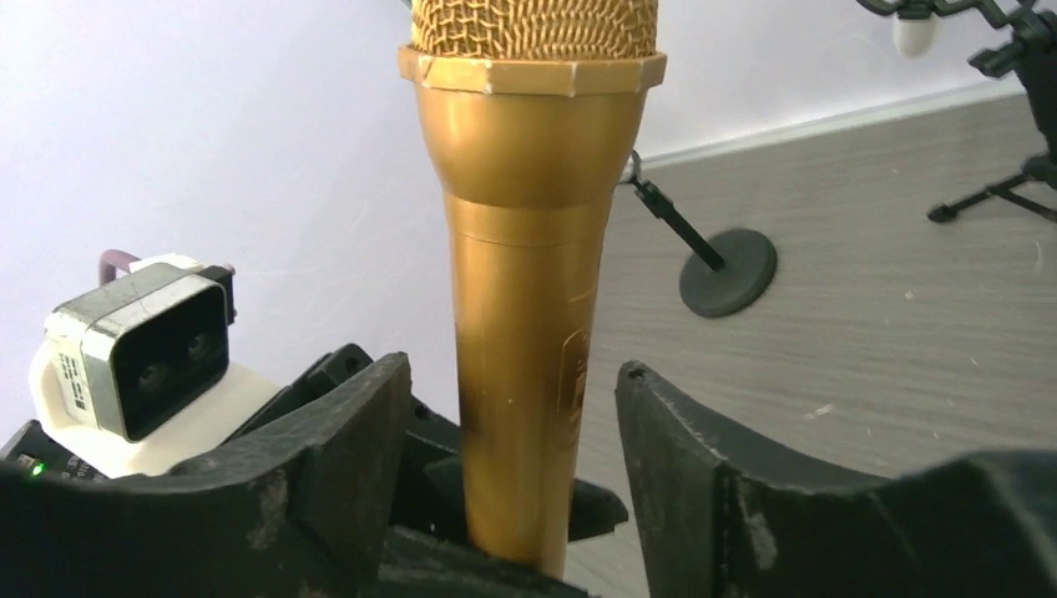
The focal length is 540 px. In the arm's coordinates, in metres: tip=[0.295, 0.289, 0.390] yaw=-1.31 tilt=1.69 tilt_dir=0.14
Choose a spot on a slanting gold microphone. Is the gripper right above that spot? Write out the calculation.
Slanting gold microphone: at (534, 71)
Going straight down, the gripper lands: below the picture
Gap right in the picture ~ 0.061 m
Gap up in the picture ~ -0.006 m, ignoring height (the point only appears above the landing spot because of the viewpoint)
Picture right, in the arm's axes = (cos(yaw), sin(yaw)) = (cos(-1.31), sin(-1.31)) = (0.258, -0.966)
Picture up, in the arm's axes = (-sin(yaw), cos(yaw)) = (0.966, 0.258)
Move = gap right * picture right + gap up * picture up = 0.061 * (0.258, -0.966) + (-0.006) * (0.966, 0.258) = (0.010, -0.060) m
Target = tip + move = (0.295, 0.289) + (0.010, -0.060) = (0.305, 0.229) m
Distance to move = sqrt(0.010**2 + (-0.060)**2) = 0.061 m
Lined up (within 0.02 m)? 0.061 >= 0.02, so no
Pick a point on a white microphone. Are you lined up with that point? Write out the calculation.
White microphone: at (911, 31)
Going straight down, the gripper lands: below the picture
Gap right in the picture ~ 0.217 m
Gap up in the picture ~ 0.330 m
Picture right, in the arm's axes = (cos(yaw), sin(yaw)) = (cos(-1.31), sin(-1.31)) = (0.258, -0.966)
Picture up, in the arm's axes = (-sin(yaw), cos(yaw)) = (0.966, 0.258)
Move = gap right * picture right + gap up * picture up = 0.217 * (0.258, -0.966) + 0.330 * (0.966, 0.258) = (0.375, -0.124) m
Target = tip + move = (0.295, 0.289) + (0.375, -0.124) = (0.670, 0.165) m
Distance to move = sqrt(0.375**2 + (-0.124)**2) = 0.395 m
Lined up (within 0.02 m)? 0.395 >= 0.02, so no
